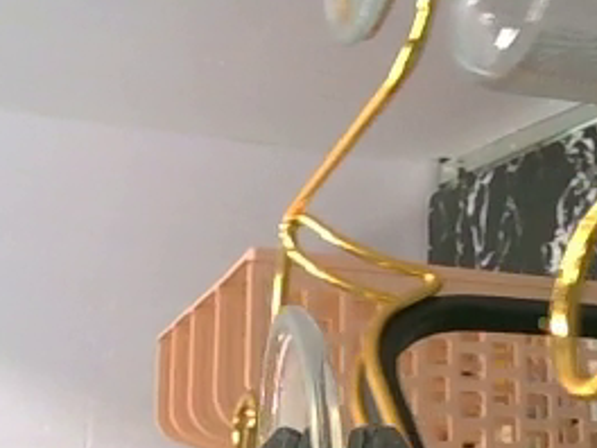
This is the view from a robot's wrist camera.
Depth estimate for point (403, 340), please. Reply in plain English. Point (403, 340) has a depth from the camera of 27.5 cm.
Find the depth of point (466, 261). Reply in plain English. From where the picture was taken, point (466, 261) is about 81.8 cm away.
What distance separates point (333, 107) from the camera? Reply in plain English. The depth of point (333, 107) is 77.5 cm.
